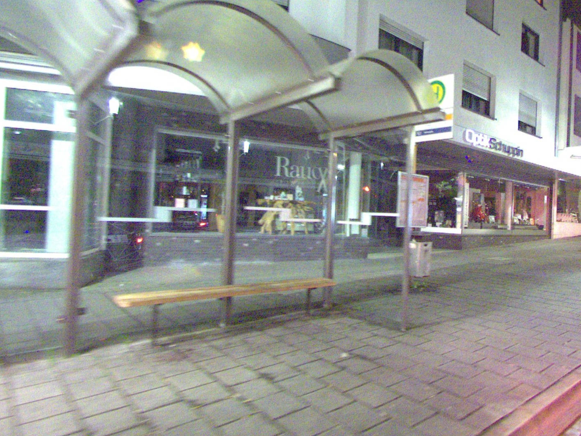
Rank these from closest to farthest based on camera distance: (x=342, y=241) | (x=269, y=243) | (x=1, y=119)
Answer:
(x=1, y=119) < (x=269, y=243) < (x=342, y=241)

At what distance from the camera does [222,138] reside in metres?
9.42

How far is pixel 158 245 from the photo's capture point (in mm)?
8625

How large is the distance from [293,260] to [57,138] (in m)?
5.02

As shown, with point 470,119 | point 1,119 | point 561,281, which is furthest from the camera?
point 470,119

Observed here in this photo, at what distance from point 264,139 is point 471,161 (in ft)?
24.8

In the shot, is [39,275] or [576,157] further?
[576,157]

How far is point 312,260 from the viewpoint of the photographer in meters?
9.45

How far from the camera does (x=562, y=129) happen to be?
16906 millimetres

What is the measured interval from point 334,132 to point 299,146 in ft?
15.2

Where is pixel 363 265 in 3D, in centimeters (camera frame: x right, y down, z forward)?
(166, 103, 908)

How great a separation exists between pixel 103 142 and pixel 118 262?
212 cm

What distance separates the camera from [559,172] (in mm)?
17121

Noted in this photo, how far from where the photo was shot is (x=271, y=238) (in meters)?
9.38

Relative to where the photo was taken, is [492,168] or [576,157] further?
[576,157]

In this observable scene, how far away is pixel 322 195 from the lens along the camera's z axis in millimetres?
14673

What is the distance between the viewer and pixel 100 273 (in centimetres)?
755

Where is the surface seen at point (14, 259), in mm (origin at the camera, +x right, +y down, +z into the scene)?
(-4045, 580, 6447)

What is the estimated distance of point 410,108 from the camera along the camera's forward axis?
437cm

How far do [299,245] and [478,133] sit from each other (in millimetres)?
5848

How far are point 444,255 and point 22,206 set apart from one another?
31.4 feet

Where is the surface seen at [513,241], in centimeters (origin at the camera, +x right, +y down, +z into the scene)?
(842, 84, 1482)

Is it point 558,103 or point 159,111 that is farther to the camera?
point 558,103
